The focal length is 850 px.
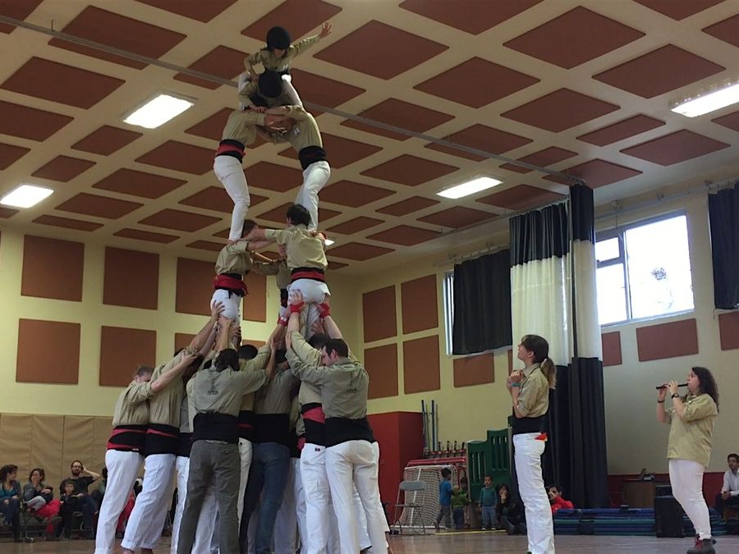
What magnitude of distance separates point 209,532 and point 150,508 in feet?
2.29

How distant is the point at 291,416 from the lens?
7984 mm

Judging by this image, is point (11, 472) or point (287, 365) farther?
point (11, 472)

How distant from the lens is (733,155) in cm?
1498

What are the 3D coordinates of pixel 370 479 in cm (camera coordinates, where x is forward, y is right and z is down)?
(727, 1, 174)

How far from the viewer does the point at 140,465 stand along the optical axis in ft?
27.5

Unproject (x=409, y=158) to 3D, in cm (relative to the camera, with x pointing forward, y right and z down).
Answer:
(1532, 72, -214)

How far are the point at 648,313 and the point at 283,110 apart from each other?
11.0 metres

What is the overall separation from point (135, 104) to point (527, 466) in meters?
8.42

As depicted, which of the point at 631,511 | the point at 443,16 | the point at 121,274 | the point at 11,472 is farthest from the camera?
the point at 121,274

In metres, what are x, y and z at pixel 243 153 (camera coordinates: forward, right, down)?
(8.19, -1.22, -1.20)

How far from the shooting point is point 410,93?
1275cm

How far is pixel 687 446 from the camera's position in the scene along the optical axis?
8477 mm

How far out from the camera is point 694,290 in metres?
16.0

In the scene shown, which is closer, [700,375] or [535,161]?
[700,375]

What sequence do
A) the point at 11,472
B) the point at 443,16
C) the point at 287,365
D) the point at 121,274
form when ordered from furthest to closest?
the point at 121,274, the point at 11,472, the point at 443,16, the point at 287,365

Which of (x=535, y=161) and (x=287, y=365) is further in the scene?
(x=535, y=161)

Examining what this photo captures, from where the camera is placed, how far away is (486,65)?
469 inches

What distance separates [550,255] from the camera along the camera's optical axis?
1722 cm

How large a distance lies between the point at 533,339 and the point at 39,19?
7.23m

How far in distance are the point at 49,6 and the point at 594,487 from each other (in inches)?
472

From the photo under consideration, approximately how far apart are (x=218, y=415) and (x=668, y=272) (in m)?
11.8

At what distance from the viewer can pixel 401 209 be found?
1806cm
